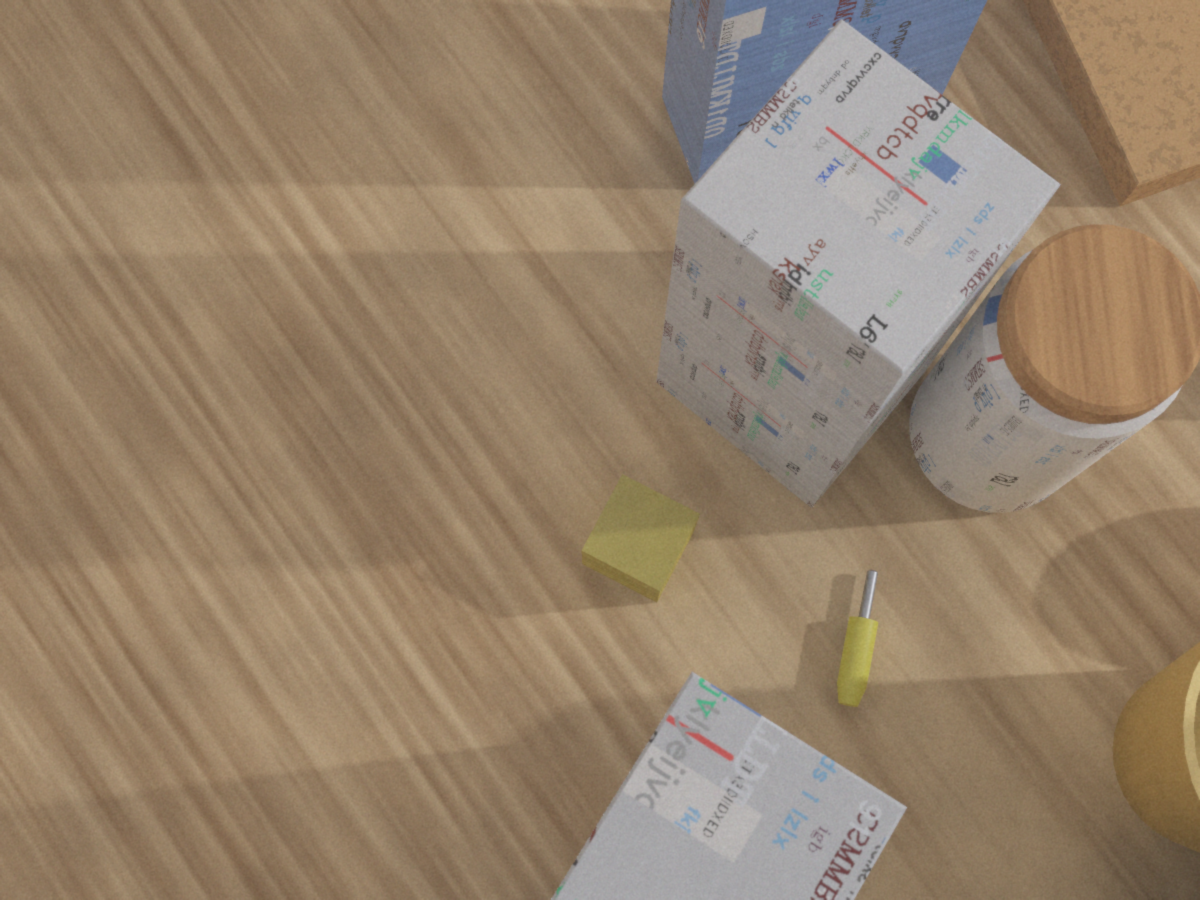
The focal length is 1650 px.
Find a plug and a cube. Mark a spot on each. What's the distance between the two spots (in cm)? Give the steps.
Plug: at (858, 648), depth ≈ 57.5 cm
Cube: at (639, 538), depth ≈ 56.3 cm
Difference across the image ≈ 8.6 cm
Depth difference = 57.5 − 56.3 = 1.2 cm
Straight-line distance = √(difference across the image² + depth difference²) = √(8.6² + 1.2²) = 8.7 cm
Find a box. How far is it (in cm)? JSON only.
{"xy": [835, 258], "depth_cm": 42.5}
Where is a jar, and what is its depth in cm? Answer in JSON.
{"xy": [1057, 367], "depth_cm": 46.0}
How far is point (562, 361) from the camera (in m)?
0.608
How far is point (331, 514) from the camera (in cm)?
59.5
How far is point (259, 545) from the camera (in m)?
0.593
